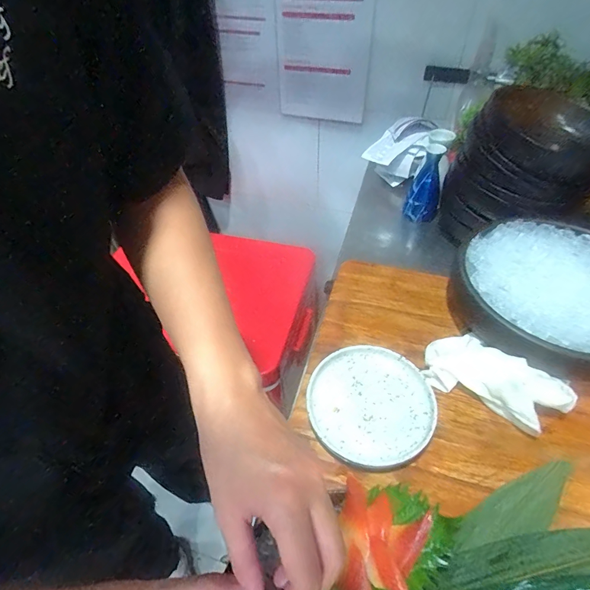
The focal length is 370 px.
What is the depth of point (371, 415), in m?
0.402
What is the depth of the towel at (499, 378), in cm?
41.3
